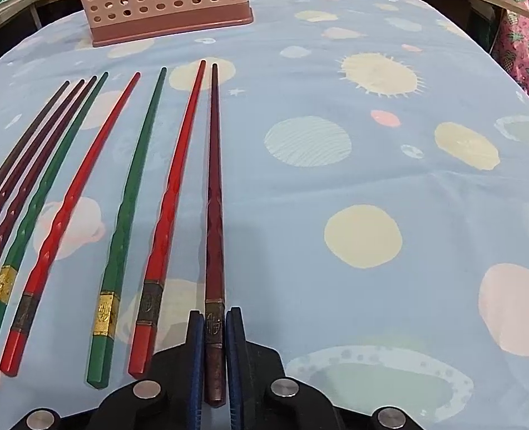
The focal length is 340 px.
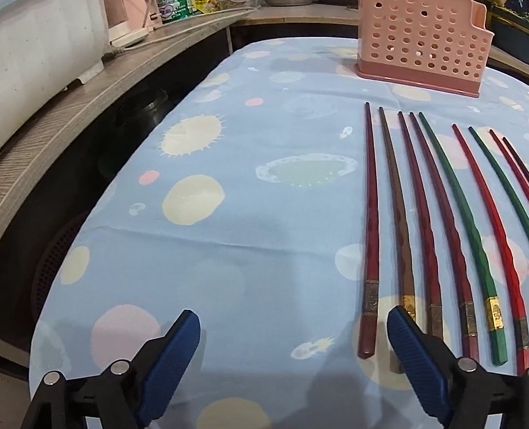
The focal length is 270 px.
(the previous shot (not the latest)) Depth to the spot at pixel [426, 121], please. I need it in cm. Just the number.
20.7

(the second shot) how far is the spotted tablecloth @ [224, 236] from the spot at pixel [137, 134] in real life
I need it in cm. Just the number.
44.4

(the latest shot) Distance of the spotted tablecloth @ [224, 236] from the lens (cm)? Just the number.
16.7

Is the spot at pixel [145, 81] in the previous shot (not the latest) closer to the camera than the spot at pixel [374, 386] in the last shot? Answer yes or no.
no

